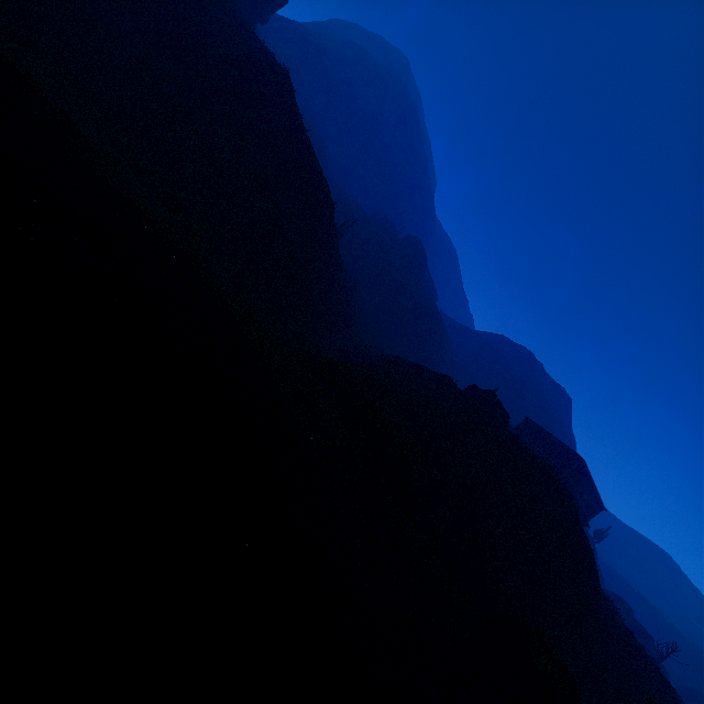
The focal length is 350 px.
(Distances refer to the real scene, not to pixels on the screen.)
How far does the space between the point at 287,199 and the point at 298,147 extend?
5.64 metres

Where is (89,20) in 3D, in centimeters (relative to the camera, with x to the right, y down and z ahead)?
(-1424, -1800, 1911)

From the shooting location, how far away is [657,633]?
66.7 meters

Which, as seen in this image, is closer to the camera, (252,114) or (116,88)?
(116,88)

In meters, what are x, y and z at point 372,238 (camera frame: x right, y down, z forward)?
(3.56, -19.89, 61.50)

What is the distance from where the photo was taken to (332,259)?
110 ft

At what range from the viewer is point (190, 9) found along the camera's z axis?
27.5 metres

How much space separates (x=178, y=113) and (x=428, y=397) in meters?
24.0

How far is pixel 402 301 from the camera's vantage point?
5884cm

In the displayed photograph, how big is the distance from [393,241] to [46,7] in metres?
56.2

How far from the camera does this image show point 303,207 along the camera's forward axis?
2652 cm

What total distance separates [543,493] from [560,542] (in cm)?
273

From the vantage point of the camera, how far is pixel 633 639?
24.1 metres

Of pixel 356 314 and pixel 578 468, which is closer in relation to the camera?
pixel 578 468

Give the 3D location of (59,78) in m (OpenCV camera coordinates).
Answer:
(-11.84, -11.08, 14.27)

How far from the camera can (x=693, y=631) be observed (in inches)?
3137

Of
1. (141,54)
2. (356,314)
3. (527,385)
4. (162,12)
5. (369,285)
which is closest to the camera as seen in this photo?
(141,54)

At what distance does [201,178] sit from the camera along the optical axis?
21594 mm

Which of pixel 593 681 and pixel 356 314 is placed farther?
pixel 356 314

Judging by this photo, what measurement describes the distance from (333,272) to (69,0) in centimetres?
2307

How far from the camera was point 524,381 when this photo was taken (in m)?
77.1

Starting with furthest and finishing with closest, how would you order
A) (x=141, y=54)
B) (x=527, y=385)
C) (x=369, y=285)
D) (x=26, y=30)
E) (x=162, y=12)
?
(x=527, y=385)
(x=369, y=285)
(x=162, y=12)
(x=141, y=54)
(x=26, y=30)

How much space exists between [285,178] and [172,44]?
10.2 metres
